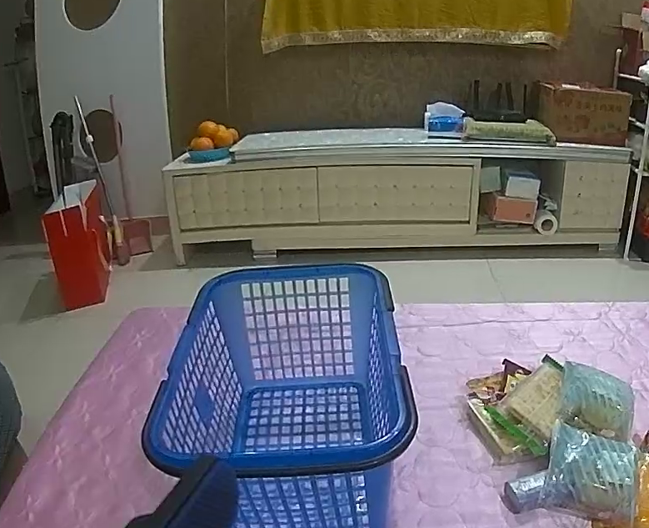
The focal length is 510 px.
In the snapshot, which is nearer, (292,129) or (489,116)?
(489,116)

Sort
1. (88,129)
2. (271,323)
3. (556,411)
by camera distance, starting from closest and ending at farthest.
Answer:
(556,411) < (271,323) < (88,129)

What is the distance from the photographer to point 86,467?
17.62 inches

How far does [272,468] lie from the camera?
278mm

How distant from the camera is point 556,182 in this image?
5.626ft

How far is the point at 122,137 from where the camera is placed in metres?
2.093

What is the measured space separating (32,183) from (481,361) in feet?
11.595

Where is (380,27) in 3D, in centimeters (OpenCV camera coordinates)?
(16.7, -89.2, 177.9)

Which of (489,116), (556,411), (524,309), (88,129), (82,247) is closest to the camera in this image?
(556,411)

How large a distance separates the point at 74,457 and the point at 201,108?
6.072 ft

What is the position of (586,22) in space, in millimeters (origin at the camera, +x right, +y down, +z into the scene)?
(993, -1020, 1717)

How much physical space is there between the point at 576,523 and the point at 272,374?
340 millimetres

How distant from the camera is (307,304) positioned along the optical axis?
0.520m

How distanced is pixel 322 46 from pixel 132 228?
1.112 m

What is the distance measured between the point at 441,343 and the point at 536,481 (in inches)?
9.79

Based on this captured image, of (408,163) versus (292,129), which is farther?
(292,129)

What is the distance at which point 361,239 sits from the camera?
6.070ft

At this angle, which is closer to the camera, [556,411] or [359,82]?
[556,411]

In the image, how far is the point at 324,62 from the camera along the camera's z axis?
194.5 centimetres

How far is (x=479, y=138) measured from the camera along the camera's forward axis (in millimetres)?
1688

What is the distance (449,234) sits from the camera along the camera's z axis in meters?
1.808

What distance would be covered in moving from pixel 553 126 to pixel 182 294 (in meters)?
1.445

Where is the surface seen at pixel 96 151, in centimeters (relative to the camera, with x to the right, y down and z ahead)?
(-103.8, -50.2, 208.5)
